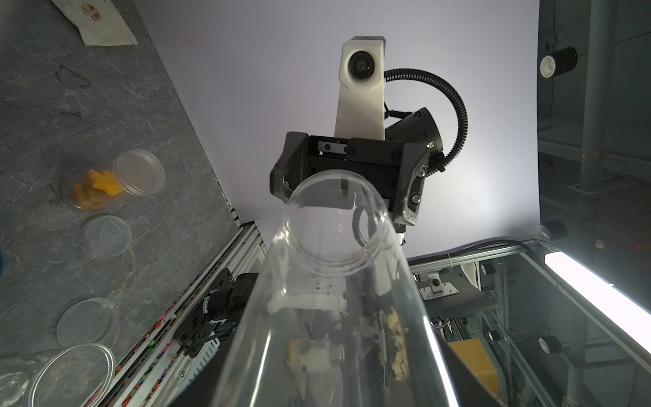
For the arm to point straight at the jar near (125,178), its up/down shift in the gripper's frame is 1.1 in down.
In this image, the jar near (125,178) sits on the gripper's left.
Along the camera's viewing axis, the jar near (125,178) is 12.3 in out.
